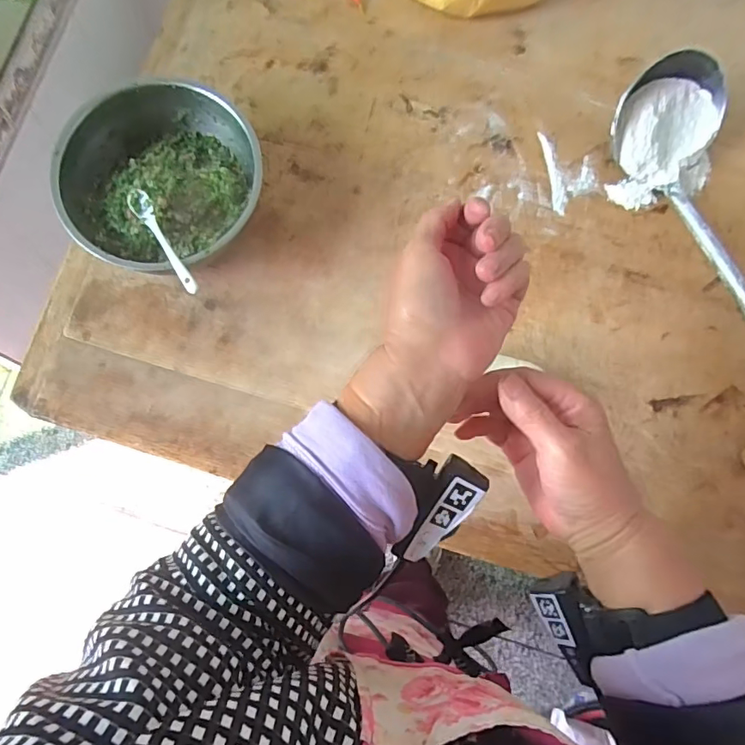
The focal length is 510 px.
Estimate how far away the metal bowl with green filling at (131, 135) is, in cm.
58.6
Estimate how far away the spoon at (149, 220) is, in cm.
53.8
